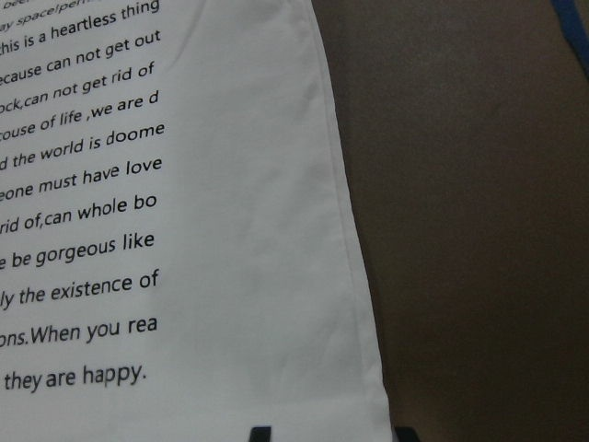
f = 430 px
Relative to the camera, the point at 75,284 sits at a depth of 23.2 cm.
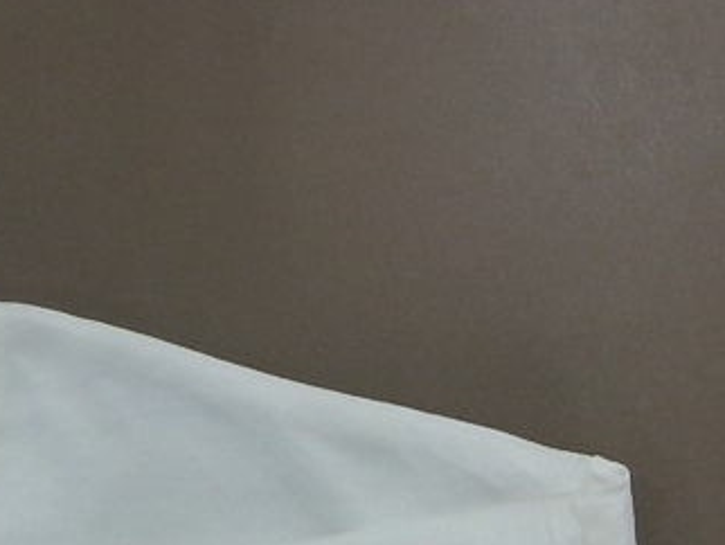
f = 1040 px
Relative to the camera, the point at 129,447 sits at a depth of 30.4 cm.
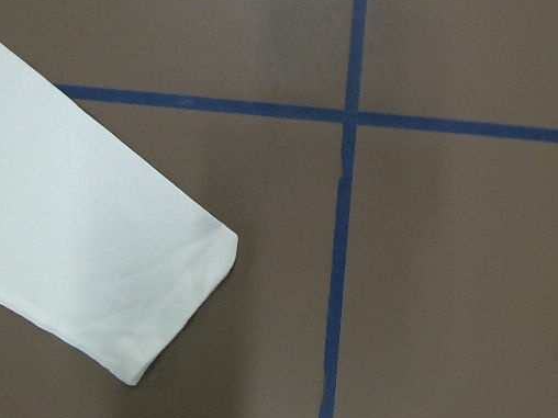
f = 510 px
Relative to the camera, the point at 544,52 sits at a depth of 37.0 cm.
